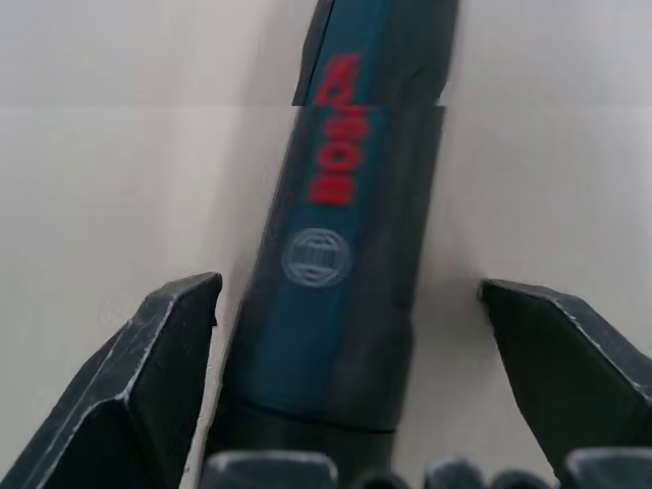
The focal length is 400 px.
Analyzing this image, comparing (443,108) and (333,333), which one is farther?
(443,108)

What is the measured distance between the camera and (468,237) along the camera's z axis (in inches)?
3.95

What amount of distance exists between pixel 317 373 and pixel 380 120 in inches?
2.14

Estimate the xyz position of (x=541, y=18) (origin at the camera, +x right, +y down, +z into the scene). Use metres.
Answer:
(0.061, -0.064, 0.114)

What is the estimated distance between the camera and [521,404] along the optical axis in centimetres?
8.5

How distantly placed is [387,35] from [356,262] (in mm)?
56

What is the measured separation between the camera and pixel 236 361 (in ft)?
0.255

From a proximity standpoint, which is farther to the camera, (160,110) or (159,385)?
(160,110)

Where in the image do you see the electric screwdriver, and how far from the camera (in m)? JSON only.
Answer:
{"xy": [346, 265], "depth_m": 0.079}

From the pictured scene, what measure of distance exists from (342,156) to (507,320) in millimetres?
49

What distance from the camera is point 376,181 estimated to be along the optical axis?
0.084m

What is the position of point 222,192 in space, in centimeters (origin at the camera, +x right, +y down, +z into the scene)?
(-3.1, -1.5, 11.8)

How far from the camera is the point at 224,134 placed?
0.123 meters

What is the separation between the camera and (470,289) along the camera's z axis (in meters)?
0.097

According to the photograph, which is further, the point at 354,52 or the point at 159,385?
the point at 354,52

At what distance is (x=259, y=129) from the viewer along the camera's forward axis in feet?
0.400

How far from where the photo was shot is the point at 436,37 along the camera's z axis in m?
0.101

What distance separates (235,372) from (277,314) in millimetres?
14
